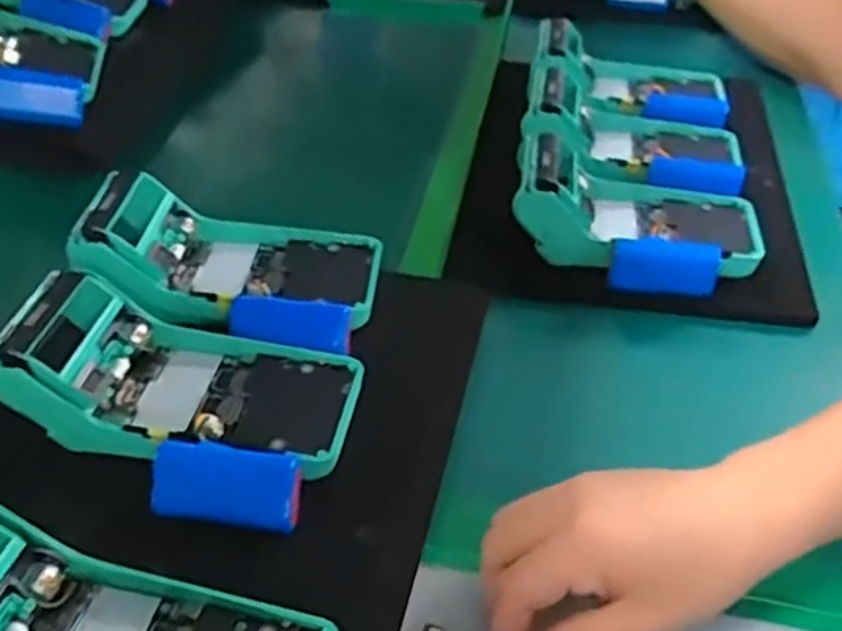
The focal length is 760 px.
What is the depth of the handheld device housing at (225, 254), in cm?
45.9
